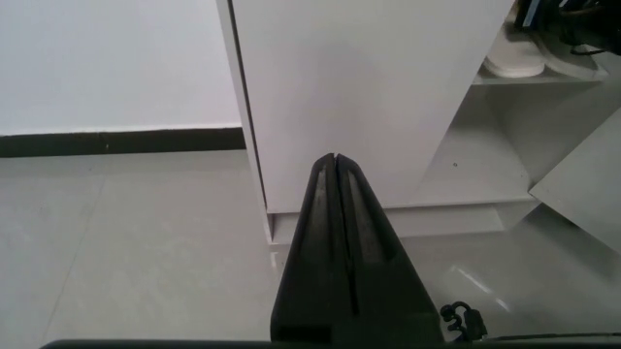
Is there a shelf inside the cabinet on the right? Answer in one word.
Yes
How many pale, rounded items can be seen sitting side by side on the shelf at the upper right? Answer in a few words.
Two rounded items.
What's the depth of the tiled floor at <115, 253> in this frame (inches)? A rough figure will do. Tell me briefly.
About 26 inches from the camera.
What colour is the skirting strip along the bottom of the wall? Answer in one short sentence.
The skirting strip is black.
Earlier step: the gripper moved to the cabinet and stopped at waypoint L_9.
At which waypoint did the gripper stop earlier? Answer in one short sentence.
The gripper stopped at waypoint L_9.
Let me check the distance from the spot at pixel <348, 140> to the spot at pixel <560, 228>. (in inches) A rough figure will do. Tell me briefly.
Around 24 inches, point to point.
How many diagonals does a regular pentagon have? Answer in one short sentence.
A regular pentagon has five diagonals.
Any idea how far the spot at pixel <583, 263> is from the tiled floor at <115, 253> (inches)? A rough figure will do. Tell me briefly.
Just about 39 inches.
